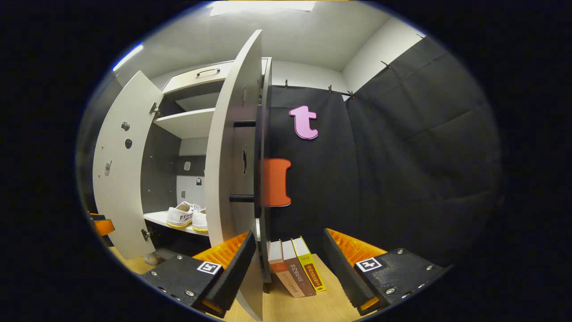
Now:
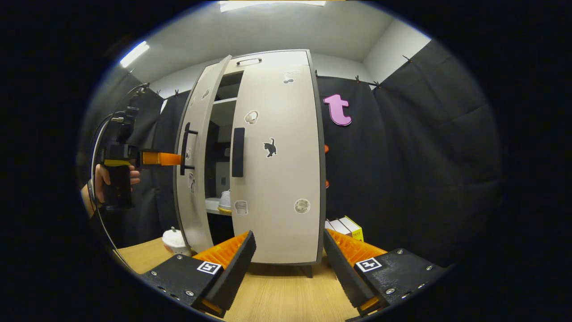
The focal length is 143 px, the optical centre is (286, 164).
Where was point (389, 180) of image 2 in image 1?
[357, 196]
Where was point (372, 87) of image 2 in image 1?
[345, 98]
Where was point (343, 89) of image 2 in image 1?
[313, 100]
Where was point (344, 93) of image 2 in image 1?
[313, 104]
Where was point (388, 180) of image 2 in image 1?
[356, 195]
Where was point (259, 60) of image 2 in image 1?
[217, 70]
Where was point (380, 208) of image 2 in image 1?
[349, 225]
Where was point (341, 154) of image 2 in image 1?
[304, 170]
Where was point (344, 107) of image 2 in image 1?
[311, 119]
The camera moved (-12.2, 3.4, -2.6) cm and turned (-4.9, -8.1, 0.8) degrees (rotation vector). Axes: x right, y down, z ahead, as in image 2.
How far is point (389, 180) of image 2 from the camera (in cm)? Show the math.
Same point in image 1: (357, 196)
Lens distortion: too large to triangulate
Estimated depth ≈ 78.1 cm
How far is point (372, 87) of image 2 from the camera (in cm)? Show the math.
Same point in image 1: (345, 98)
Lens distortion: too large to triangulate
Estimated depth ≈ 93.3 cm
